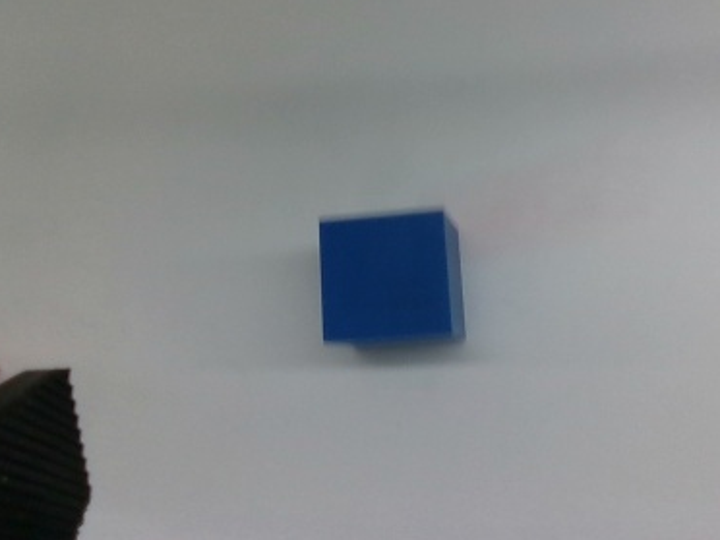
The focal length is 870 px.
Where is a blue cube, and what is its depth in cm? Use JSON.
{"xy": [393, 299], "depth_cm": 33.4}
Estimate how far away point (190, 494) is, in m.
0.38
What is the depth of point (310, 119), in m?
0.41
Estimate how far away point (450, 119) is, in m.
0.40
